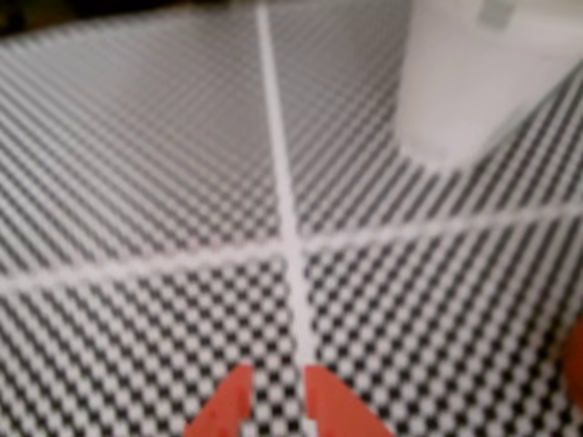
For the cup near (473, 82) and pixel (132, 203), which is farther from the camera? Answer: That's pixel (132, 203).
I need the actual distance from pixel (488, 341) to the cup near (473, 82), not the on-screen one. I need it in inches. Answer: About 4.6 inches, straight-line.
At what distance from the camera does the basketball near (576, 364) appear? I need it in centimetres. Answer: I'd say 12.4 centimetres.
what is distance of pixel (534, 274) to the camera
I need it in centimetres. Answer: It's roughly 16.1 centimetres from the lens.
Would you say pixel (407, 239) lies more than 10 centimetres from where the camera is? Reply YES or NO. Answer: YES
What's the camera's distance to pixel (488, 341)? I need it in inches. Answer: 5.8 inches, roughly.
